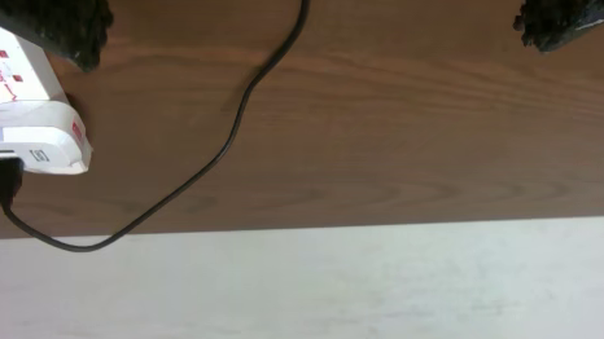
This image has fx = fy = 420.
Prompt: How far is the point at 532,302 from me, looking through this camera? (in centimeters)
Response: I'd say 62.6 centimetres.

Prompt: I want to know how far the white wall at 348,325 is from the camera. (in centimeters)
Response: About 56.4 centimetres from the camera.

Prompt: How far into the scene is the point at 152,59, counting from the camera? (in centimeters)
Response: About 32.5 centimetres.

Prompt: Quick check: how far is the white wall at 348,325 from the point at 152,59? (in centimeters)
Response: It's about 41.8 centimetres.

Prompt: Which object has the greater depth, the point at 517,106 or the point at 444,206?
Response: The point at 444,206 is further.

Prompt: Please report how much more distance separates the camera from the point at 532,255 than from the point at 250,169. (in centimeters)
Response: Around 19.2 centimetres deeper.

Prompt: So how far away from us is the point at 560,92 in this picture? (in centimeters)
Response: The camera is 41.0 centimetres from the point at 560,92.

